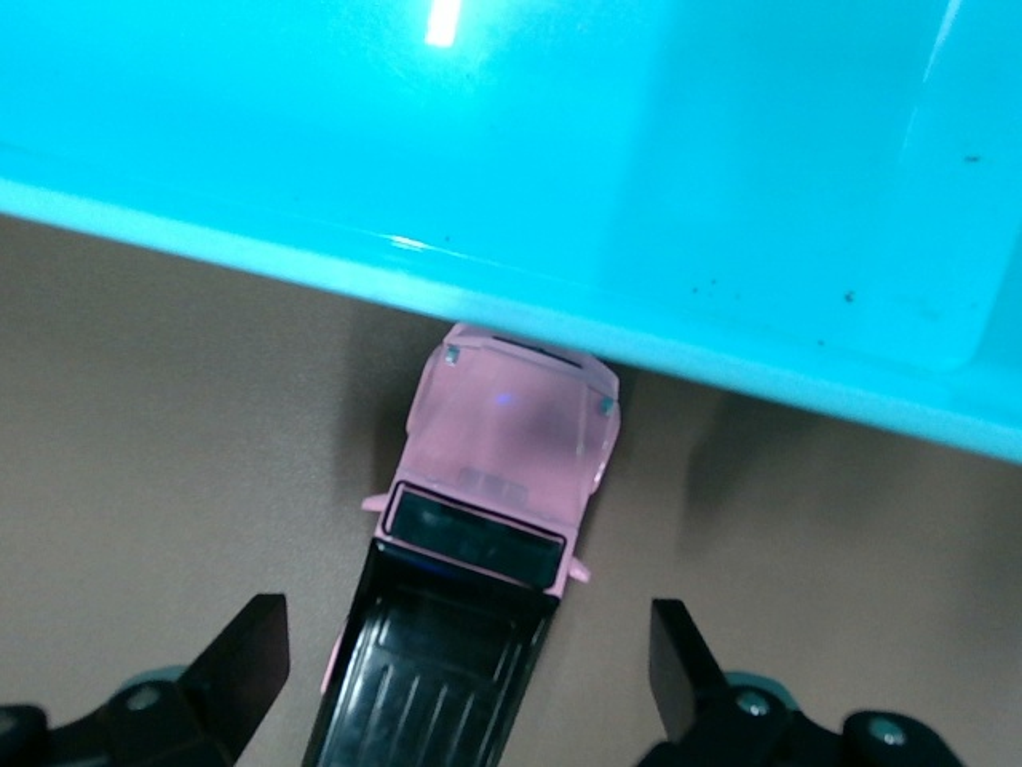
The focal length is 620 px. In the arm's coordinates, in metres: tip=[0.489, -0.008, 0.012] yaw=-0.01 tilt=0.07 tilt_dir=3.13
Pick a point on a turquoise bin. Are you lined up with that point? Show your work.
Turquoise bin: at (746, 195)
Spot straight below the gripper: (474, 611)
Gap right in the picture: about 0.070 m
Gap up in the picture: about 0.108 m
Picture right, in the arm's axes = (cos(yaw), sin(yaw)) = (cos(-0.01), sin(-0.01)) = (1.000, -0.010)
Picture up, in the arm's axes = (-sin(yaw), cos(yaw)) = (0.010, 1.000)
Move = gap right * picture right + gap up * picture up = 0.070 * (1.000, -0.010) + 0.108 * (0.010, 1.000) = (0.071, 0.107) m
Target = tip + move = (0.489, -0.008) + (0.071, 0.107) = (0.560, 0.099) m
Distance to move = sqrt(0.071^2 + 0.107^2) = 0.128 m
Lined up (within 0.02 m)? 0.128 >= 0.02, so no
